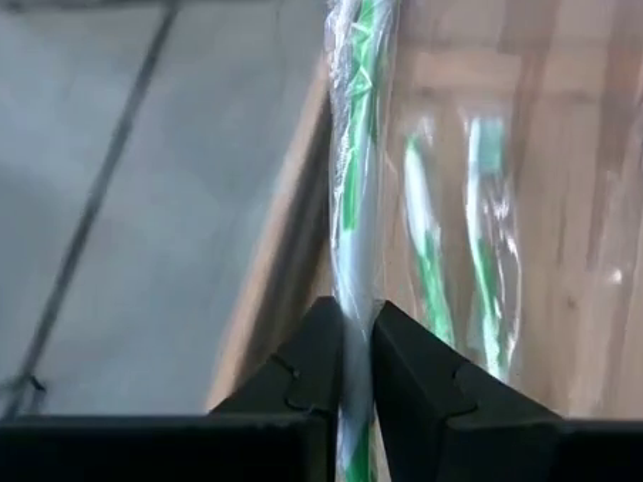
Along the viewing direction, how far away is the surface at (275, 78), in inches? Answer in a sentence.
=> The surface at (275, 78) lies at roughly 59 in from the camera.
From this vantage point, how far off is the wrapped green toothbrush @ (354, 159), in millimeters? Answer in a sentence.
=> Looking through the camera, the wrapped green toothbrush @ (354, 159) is about 105 mm away.
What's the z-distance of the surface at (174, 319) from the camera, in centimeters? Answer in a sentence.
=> The range from the camera to the surface at (174, 319) is 136 cm.
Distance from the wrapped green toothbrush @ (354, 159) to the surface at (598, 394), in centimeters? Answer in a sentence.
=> Measured point to point, the surface at (598, 394) and the wrapped green toothbrush @ (354, 159) are 17 cm apart.
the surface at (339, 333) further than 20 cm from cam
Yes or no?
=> No
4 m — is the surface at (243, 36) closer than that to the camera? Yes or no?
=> Yes
